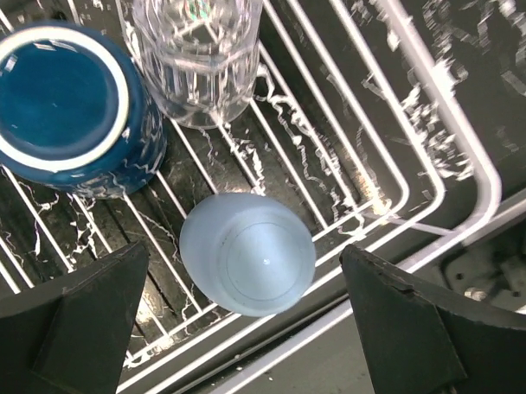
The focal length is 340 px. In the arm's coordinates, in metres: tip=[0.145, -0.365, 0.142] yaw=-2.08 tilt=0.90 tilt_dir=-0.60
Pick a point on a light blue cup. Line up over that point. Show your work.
Light blue cup: at (247, 252)
Where the gripper would land: (244, 253)
Offset right in the picture ≈ 0.001 m
Offset up in the picture ≈ 0.000 m
Picture right, in the arm's axes = (cos(yaw), sin(yaw)) = (cos(-2.08), sin(-2.08)) = (-0.487, -0.873)
Picture up, in the arm's axes = (-sin(yaw), cos(yaw)) = (0.873, -0.487)
Move = offset right × picture right + offset up × picture up = 0.001 × (-0.487, -0.873) + 0.000 × (0.873, -0.487) = (0.000, -0.001) m
Goal = tip + move = (0.145, -0.365) + (0.000, -0.001) = (0.145, -0.366) m
Distance to move = √(0.000² + (-0.001)²) = 0.001 m
Lined up before the move (within 0.02 m)? 0.001 < 0.02, so yes
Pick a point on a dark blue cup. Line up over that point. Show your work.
Dark blue cup: at (65, 112)
Where the gripper would land: (244, 253)
Offset right in the picture ≈ -0.089 m
Offset up in the picture ≈ 0.067 m
Picture right, in the arm's axes = (cos(yaw), sin(yaw)) = (cos(-2.08), sin(-2.08)) = (-0.487, -0.873)
Picture up, in the arm's axes = (-sin(yaw), cos(yaw)) = (0.873, -0.487)
Move = offset right × picture right + offset up × picture up = -0.089 × (-0.487, -0.873) + 0.067 × (0.873, -0.487) = (0.102, 0.045) m
Goal = tip + move = (0.145, -0.365) + (0.102, 0.045) = (0.247, -0.320) m
Distance to move = √(0.102² + 0.045²) = 0.111 m
Lined up before the move (within 0.02 m)? 0.111 ≥ 0.02, so no
